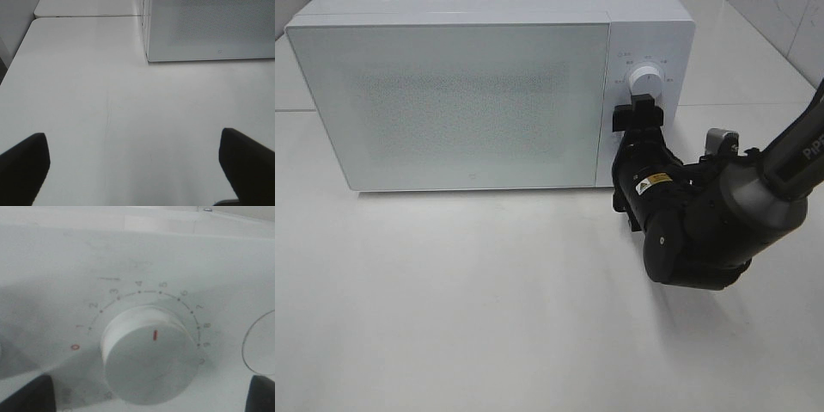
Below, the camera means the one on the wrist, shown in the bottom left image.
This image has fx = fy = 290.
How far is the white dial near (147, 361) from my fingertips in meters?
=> I estimate 0.020 m.
